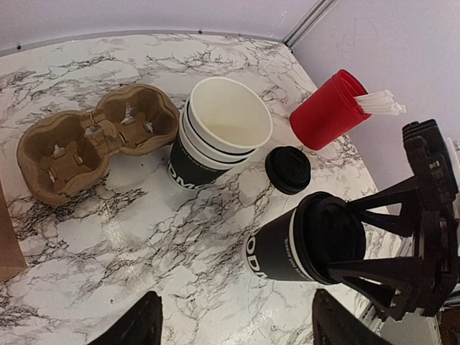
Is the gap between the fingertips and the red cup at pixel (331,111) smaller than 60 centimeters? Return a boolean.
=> True
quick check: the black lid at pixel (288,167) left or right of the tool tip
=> Right
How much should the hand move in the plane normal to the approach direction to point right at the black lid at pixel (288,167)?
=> 9.1 centimeters to the right, 6.7 centimeters down
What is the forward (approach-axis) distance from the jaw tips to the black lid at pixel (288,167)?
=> 31.6 centimeters
